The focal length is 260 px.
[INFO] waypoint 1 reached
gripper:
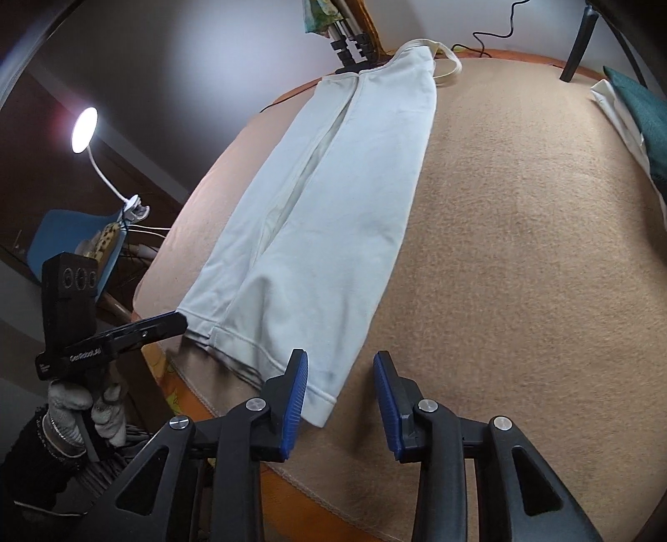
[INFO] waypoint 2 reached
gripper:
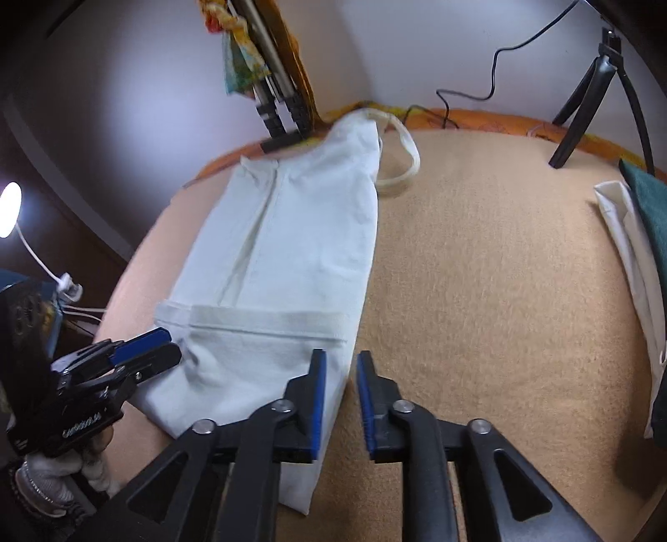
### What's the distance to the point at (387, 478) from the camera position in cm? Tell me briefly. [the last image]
Maybe 10.5 centimeters.

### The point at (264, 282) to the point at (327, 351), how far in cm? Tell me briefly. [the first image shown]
Around 6.6 centimeters.

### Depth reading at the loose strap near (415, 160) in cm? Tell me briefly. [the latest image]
Around 19.1 centimeters.

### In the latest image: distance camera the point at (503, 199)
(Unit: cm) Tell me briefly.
Maybe 16.7 centimeters.

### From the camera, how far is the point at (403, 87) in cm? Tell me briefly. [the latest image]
Approximately 27.5 centimeters.

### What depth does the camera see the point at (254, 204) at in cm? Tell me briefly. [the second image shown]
About 25.5 centimeters from the camera.

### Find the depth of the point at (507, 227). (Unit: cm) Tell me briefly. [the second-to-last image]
Estimated at 12.5 centimeters.

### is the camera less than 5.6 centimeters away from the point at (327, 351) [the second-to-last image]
Nope

